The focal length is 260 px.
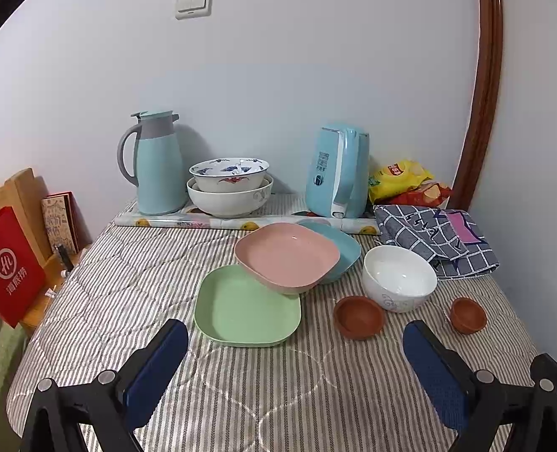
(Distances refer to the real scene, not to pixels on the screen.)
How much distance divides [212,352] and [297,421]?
0.444 feet

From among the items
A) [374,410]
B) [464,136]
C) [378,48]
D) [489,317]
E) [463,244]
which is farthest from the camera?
[464,136]

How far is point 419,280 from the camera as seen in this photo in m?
0.359

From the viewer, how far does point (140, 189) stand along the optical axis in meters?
0.532

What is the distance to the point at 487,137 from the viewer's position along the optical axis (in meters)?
0.531

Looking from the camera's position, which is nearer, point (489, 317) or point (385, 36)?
point (489, 317)

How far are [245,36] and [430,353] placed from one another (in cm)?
66.5

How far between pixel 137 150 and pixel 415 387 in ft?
2.159

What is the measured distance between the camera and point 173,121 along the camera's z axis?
1.775 ft

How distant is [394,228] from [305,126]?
0.333 m

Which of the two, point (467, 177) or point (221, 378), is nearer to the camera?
point (221, 378)

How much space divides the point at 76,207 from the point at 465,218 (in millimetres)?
1149

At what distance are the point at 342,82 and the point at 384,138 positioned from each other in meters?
0.187

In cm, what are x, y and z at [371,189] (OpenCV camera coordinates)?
(22.0, -9.1, 58.2)

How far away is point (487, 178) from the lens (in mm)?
557

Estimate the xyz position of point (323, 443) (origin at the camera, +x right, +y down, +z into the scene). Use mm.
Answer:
(43, 222, 193)

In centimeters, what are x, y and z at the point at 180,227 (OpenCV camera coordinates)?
(-20.5, 0.0, 51.7)

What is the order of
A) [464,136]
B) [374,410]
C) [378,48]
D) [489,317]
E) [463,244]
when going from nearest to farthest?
[374,410] < [489,317] < [463,244] < [378,48] < [464,136]

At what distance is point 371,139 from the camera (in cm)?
62.2

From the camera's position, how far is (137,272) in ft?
1.331

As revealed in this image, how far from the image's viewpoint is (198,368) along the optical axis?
267 millimetres

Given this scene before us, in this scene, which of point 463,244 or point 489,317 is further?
point 463,244

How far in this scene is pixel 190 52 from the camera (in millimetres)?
501
